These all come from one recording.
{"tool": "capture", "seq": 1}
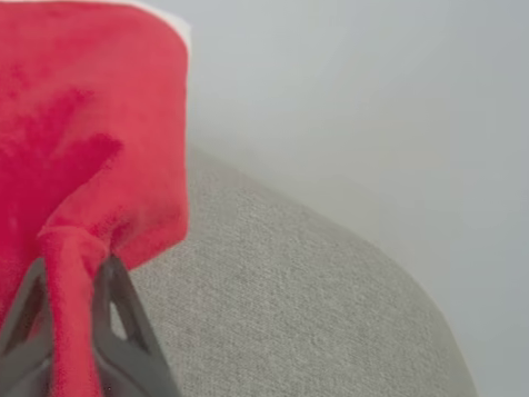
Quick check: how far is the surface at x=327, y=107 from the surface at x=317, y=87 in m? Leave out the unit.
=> 0.017
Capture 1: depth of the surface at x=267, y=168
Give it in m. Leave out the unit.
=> 0.446
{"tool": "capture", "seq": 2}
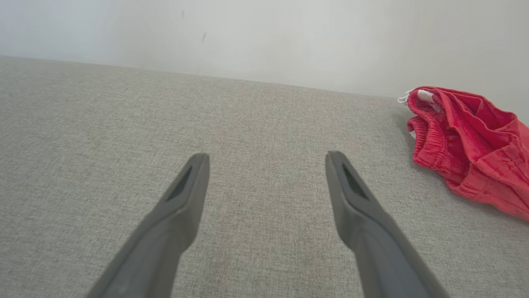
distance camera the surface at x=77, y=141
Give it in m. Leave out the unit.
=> 0.235
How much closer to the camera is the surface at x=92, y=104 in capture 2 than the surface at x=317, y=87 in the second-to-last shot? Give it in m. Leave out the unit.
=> 0.119
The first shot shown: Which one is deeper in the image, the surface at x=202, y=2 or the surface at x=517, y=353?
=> surface at x=517, y=353
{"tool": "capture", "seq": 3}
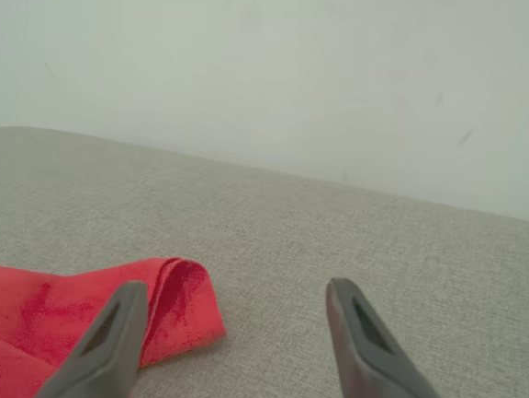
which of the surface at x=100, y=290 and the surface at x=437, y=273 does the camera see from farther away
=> surface at x=437, y=273
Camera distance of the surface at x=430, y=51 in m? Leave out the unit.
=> 0.455
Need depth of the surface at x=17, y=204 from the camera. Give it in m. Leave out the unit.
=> 0.356
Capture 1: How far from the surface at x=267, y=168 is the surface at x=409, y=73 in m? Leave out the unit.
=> 0.113
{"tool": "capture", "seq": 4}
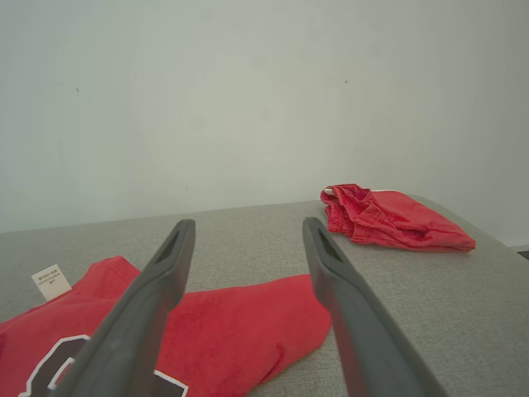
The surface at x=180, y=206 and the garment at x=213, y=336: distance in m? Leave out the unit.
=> 0.489
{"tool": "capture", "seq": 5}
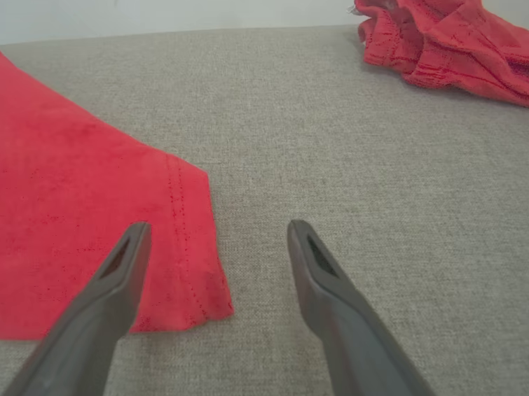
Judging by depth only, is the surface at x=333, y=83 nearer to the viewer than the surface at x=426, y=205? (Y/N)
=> N
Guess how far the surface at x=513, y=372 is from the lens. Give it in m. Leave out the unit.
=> 0.122
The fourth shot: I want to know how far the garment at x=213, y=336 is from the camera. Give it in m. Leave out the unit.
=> 0.217
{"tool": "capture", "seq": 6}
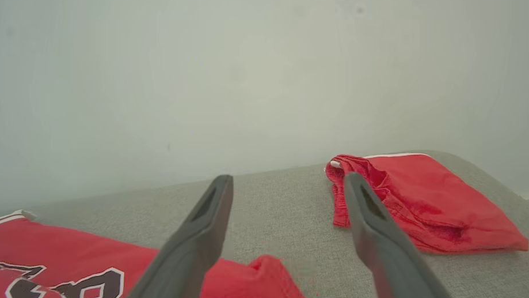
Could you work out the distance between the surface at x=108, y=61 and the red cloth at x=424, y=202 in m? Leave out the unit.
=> 0.529
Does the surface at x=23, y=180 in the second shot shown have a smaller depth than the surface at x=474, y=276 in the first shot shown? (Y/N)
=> Y
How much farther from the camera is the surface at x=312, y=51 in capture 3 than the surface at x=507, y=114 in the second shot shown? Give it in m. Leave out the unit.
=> 0.302
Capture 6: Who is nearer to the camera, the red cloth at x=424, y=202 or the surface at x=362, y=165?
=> red cloth at x=424, y=202
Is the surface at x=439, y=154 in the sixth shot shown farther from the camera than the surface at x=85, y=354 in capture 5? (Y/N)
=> Y
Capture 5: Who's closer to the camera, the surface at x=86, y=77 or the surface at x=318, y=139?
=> surface at x=318, y=139
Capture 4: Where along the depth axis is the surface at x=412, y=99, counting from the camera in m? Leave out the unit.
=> 0.612
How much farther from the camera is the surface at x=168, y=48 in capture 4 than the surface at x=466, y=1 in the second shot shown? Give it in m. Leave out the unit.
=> 0.137
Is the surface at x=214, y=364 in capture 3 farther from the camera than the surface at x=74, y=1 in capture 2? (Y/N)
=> N
